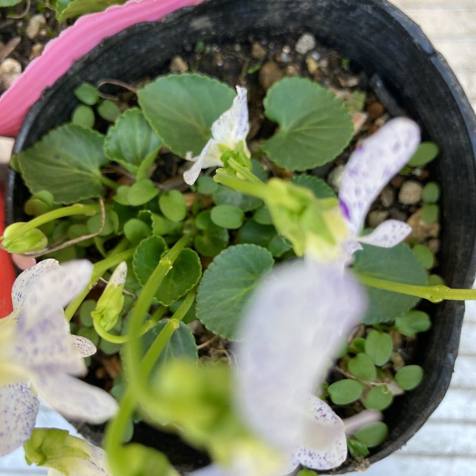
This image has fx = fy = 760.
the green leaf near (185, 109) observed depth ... 5.9 inches
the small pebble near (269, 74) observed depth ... 6.6 inches
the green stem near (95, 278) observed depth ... 5.3 inches
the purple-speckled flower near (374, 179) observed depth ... 4.2 inches
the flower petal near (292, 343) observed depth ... 3.0 inches
